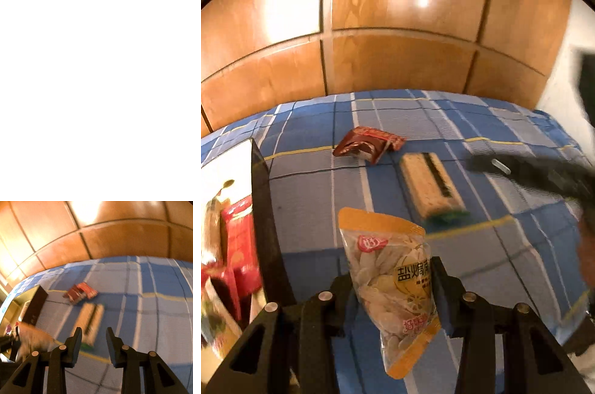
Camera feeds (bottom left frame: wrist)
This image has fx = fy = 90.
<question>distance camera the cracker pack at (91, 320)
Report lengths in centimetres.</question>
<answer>Approximately 18.2 centimetres.</answer>
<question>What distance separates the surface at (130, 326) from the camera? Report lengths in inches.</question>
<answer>Approximately 6.6 inches.</answer>
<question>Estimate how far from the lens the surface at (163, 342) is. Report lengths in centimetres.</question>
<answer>Approximately 12.1 centimetres.</answer>
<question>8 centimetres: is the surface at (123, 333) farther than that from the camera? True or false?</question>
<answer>True.</answer>
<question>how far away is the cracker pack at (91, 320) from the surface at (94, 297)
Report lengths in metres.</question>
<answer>Approximately 0.081 metres.</answer>
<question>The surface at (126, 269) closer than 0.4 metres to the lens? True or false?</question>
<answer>True.</answer>
